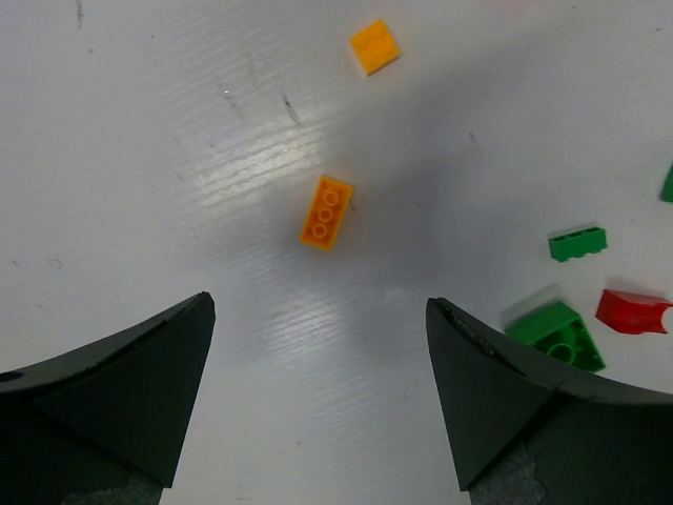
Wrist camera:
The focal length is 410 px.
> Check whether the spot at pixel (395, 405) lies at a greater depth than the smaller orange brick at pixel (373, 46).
Yep.
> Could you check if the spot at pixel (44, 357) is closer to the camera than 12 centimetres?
Nope.
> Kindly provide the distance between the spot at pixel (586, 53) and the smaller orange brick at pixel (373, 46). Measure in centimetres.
9.5
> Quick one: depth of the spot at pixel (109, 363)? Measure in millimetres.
85
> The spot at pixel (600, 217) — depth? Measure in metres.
0.197
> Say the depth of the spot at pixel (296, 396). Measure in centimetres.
22.5
